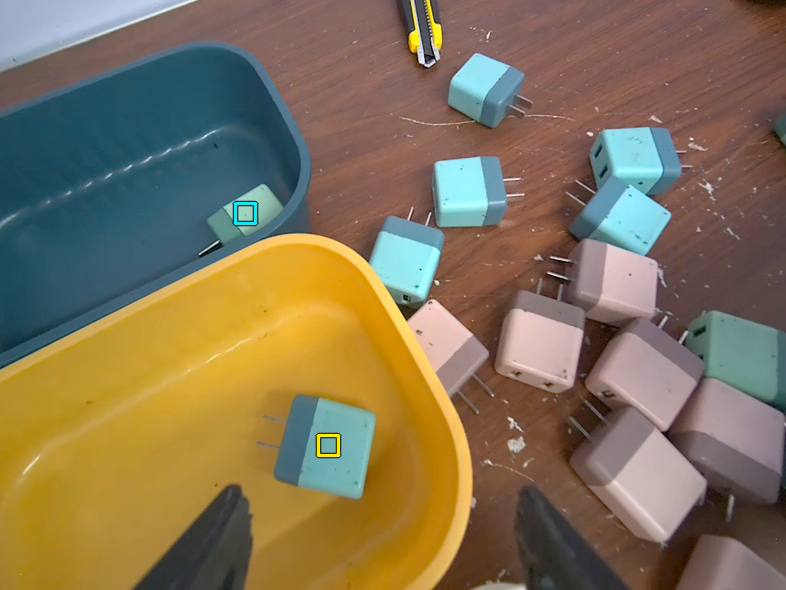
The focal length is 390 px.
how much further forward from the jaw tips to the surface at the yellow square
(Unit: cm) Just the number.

7.5

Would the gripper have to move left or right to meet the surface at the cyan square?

left

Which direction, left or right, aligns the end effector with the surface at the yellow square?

left

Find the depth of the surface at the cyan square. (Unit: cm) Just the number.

25.7

